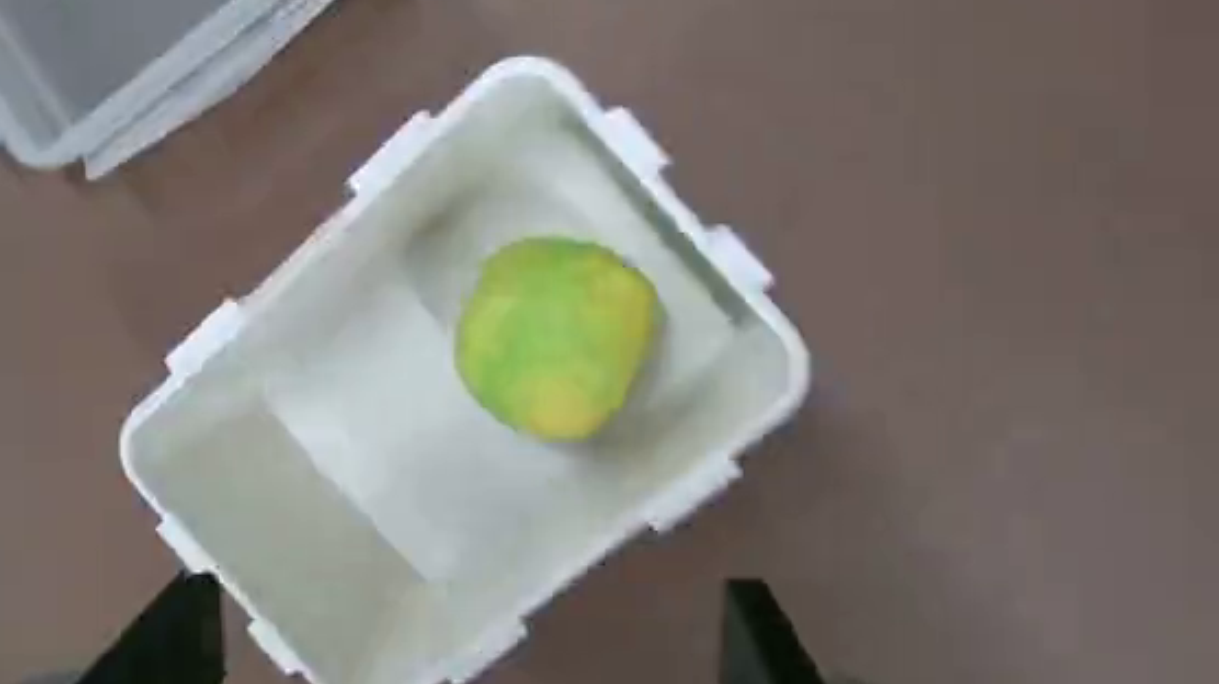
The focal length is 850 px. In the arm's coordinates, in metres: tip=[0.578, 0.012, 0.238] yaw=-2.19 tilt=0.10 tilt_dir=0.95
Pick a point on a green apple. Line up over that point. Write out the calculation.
Green apple: at (557, 336)
Going straight down, the gripper lands at: (555, 385)
Gap right in the picture ≈ 0.001 m
Gap up in the picture ≈ 0.019 m
Picture right, in the arm's axes = (cos(yaw), sin(yaw)) = (cos(-2.19), sin(-2.19)) = (-0.580, -0.814)
Picture up, in the arm's axes = (-sin(yaw), cos(yaw)) = (0.814, -0.580)
Move = gap right · picture right + gap up · picture up = 0.001 · (-0.580, -0.814) + 0.019 · (0.814, -0.580) = (0.015, -0.012) m
Goal = tip + move = (0.578, 0.012) + (0.015, -0.012) = (0.593, 0.000) m
Length of the move = √(0.015² + (-0.012)²) = 0.019 m
Already lined up (within 0.02 m)? 0.019 < 0.02, so yes
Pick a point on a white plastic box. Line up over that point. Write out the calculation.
White plastic box: at (336, 231)
Going straight down, the gripper lands at: (555, 385)
Gap right in the picture ≈ -0.072 m
Gap up in the picture ≈ 0.062 m
Picture right, in the arm's axes = (cos(yaw), sin(yaw)) = (cos(-2.19), sin(-2.19)) = (-0.580, -0.814)
Picture up, in the arm's axes = (-sin(yaw), cos(yaw)) = (0.814, -0.580)
Move = gap right · picture right + gap up · picture up = -0.072 · (-0.580, -0.814) + 0.062 · (0.814, -0.580) = (0.092, 0.023) m
Goal = tip + move = (0.578, 0.012) + (0.092, 0.023) = (0.670, 0.035) m
Length of the move = √(0.092² + 0.023²) = 0.095 m
Already lined up (within 0.02 m)? 0.095 ≥ 0.02, so no
